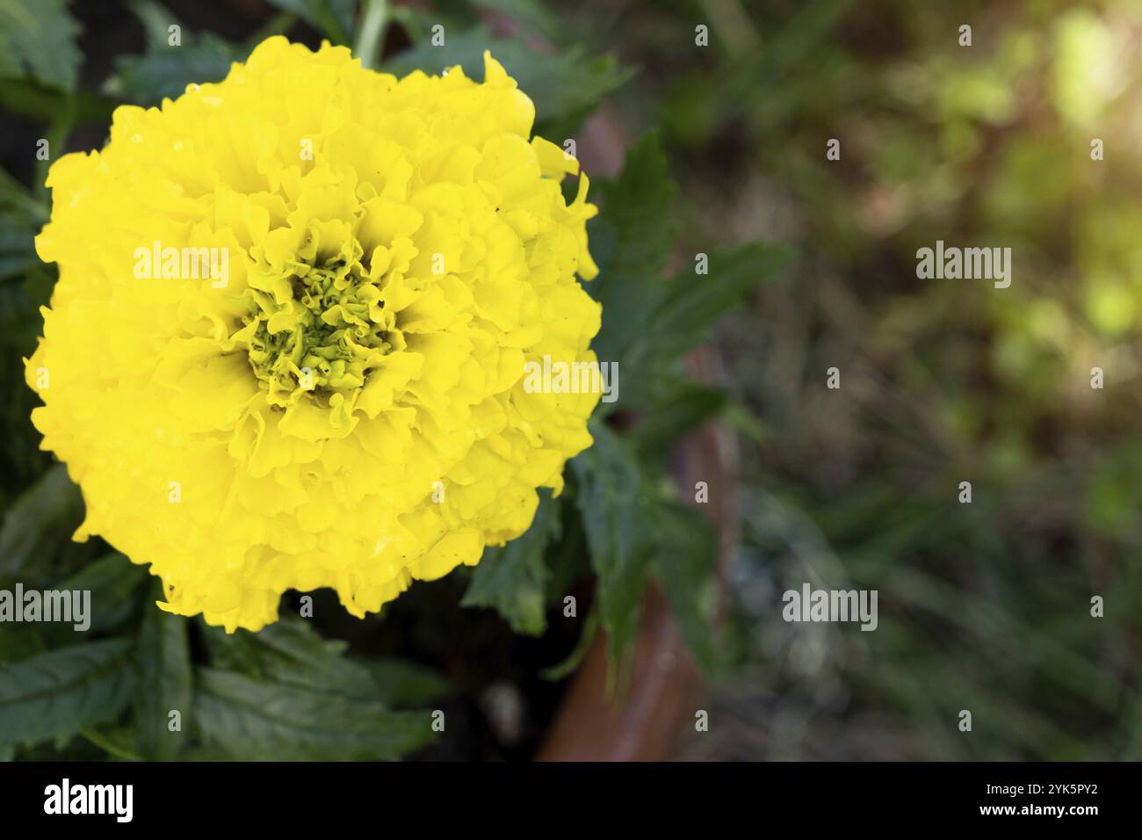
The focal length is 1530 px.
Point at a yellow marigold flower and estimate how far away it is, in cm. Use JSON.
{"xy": [314, 330], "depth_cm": 19.7}
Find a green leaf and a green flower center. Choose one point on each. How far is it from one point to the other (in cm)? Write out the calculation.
Green leaf: pixel (632, 251), depth ≈ 22.8 cm
Green flower center: pixel (318, 331), depth ≈ 19.7 cm
Difference in the image plane ≈ 4.4 cm
Depth difference = 22.8 − 19.7 = 3.1 cm
Total distance = √(difference in the image plane² + depth difference²) = √(4.4² + 3.1²) = 5.4 cm
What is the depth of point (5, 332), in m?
0.230
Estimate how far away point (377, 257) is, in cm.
19.2
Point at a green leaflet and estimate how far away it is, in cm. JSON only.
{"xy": [615, 529], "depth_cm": 23.0}
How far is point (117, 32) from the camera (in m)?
0.303
